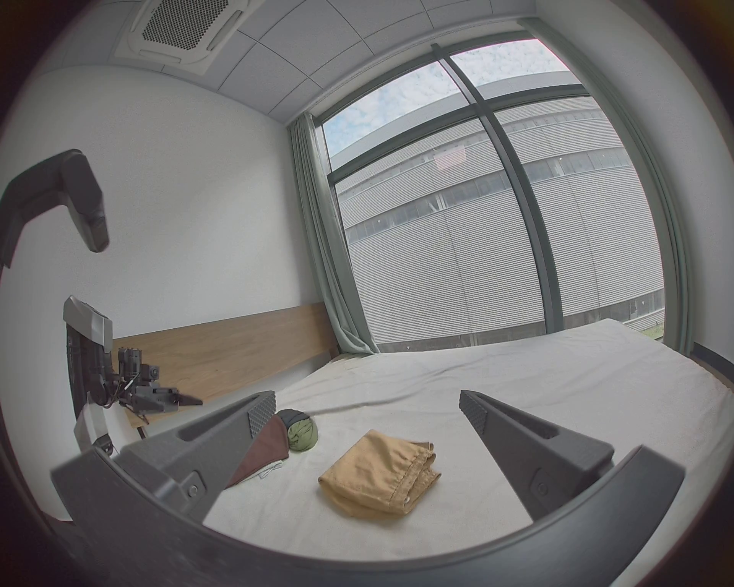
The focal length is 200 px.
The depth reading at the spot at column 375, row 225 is 60.0 inches.
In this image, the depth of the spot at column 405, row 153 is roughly 54.4 inches.
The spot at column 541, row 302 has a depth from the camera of 39.4 inches.
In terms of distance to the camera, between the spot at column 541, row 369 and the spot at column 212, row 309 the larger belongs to the spot at column 212, row 309.
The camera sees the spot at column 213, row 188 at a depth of 41.0 inches.
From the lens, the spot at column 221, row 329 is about 36.7 inches away.
